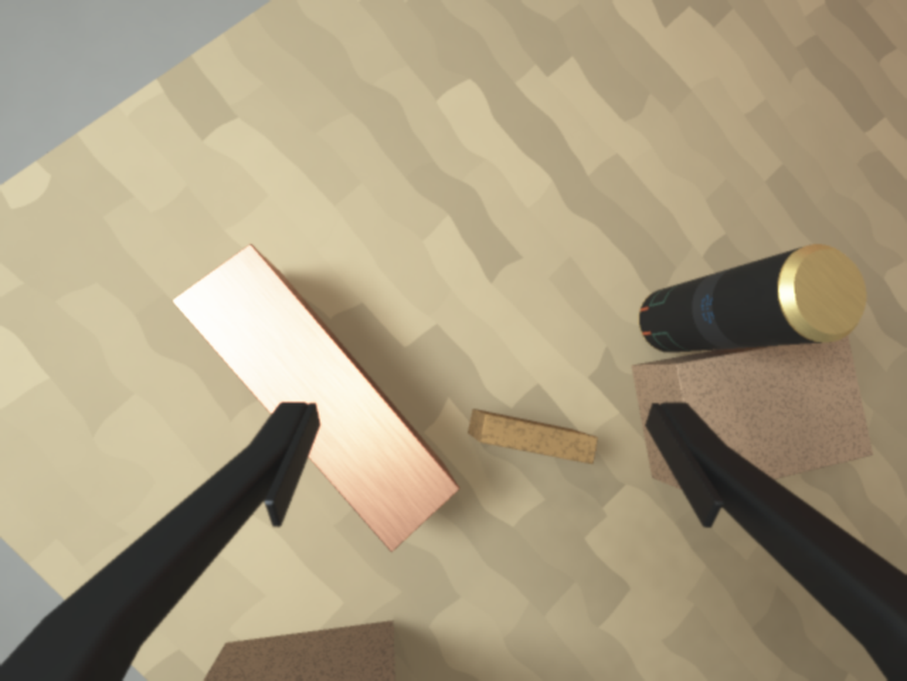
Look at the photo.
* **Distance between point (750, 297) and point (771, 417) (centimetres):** 11.5
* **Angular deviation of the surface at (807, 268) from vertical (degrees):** 89
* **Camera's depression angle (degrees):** 80
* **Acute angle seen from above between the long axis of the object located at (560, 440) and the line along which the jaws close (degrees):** 12
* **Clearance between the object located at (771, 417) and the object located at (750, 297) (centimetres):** 0.4
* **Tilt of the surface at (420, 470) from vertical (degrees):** 90
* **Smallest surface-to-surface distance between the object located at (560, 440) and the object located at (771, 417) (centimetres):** 6.0
